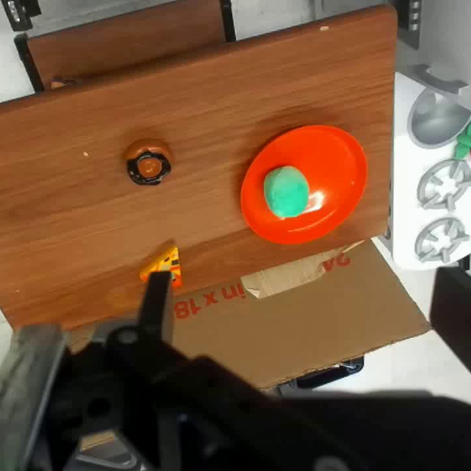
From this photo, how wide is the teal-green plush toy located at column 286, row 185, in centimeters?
6.0
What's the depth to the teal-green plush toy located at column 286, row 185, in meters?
0.642
